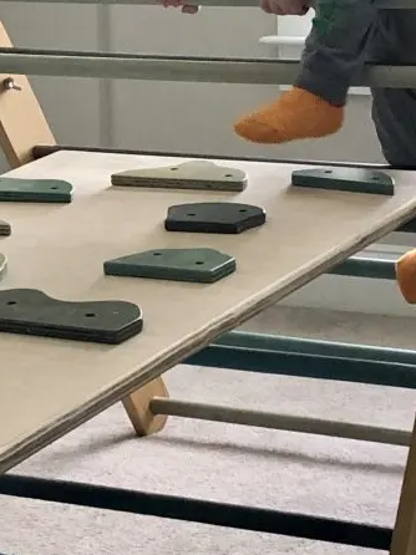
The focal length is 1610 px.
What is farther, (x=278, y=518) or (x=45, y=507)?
(x=45, y=507)

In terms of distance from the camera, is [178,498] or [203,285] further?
[178,498]

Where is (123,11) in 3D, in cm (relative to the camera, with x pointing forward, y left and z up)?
(284, 15, 47)

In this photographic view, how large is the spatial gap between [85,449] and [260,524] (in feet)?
2.34

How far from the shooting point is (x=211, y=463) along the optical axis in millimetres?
2192

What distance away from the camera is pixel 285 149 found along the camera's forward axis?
2.81m

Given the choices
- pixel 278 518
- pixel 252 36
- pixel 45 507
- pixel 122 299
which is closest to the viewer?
pixel 122 299

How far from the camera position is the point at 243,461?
220 cm

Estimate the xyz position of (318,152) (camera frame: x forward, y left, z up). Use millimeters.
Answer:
(2833, -194, 220)

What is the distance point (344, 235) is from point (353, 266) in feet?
1.23

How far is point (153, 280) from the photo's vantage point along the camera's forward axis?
1307 mm

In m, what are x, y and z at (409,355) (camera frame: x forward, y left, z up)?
(1.86, -0.23, -0.09)

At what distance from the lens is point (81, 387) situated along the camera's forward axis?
41.4 inches

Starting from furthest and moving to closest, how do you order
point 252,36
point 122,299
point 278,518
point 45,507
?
point 252,36
point 45,507
point 278,518
point 122,299

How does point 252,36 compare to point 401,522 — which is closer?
point 401,522

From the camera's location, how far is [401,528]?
1.44 meters

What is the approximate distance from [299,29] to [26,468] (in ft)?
3.20

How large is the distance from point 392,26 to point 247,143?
1.06 m

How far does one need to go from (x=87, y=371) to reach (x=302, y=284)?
290mm

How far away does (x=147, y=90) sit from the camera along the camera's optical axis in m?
2.87

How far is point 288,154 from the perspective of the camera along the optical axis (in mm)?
2804

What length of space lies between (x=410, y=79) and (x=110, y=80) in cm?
130

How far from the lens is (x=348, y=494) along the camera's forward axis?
208 cm
